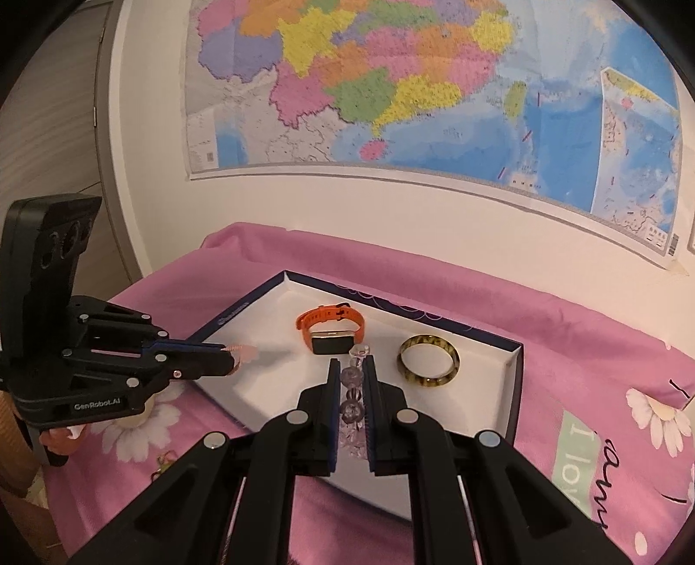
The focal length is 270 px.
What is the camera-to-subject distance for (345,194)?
35.7cm

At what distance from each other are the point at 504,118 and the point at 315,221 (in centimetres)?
31.3

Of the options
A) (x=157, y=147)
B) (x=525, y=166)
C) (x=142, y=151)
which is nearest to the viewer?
(x=525, y=166)

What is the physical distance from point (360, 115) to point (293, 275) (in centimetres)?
22.8

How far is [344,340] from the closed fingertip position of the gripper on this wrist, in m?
0.126

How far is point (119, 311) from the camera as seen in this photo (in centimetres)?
13.9

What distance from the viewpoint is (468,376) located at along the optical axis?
23.0cm

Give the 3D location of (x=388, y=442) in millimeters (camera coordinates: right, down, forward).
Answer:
(12, 43, 72)

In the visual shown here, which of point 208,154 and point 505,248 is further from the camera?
point 208,154

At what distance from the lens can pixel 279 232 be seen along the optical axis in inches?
17.23

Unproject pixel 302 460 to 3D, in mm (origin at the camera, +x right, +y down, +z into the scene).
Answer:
(-13, 46, 66)

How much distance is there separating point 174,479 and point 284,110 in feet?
1.456

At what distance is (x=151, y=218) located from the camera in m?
0.808

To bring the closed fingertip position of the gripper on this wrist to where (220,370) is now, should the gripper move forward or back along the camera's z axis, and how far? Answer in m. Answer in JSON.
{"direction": "forward", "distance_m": 0.024}

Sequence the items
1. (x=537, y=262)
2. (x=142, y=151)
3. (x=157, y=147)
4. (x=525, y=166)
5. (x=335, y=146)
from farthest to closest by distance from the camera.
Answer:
(x=142, y=151) > (x=157, y=147) > (x=335, y=146) > (x=537, y=262) > (x=525, y=166)

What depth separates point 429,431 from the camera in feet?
0.232

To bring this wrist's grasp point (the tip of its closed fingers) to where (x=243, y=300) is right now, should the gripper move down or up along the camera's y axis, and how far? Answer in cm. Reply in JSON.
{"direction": "up", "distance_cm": 3.7}

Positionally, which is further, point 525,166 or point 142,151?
point 142,151

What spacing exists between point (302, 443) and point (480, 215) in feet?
0.991

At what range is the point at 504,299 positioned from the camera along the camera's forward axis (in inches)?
11.26

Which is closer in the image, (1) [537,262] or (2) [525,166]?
(2) [525,166]

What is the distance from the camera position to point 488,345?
24.0 centimetres

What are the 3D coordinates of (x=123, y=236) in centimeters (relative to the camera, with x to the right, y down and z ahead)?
(-108.8, -31.3, 91.6)

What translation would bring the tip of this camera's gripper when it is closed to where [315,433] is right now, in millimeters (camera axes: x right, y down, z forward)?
(-12, 5, -53)

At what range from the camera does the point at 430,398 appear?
214mm

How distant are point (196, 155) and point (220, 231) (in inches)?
8.34

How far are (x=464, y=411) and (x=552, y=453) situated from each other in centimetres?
9.6
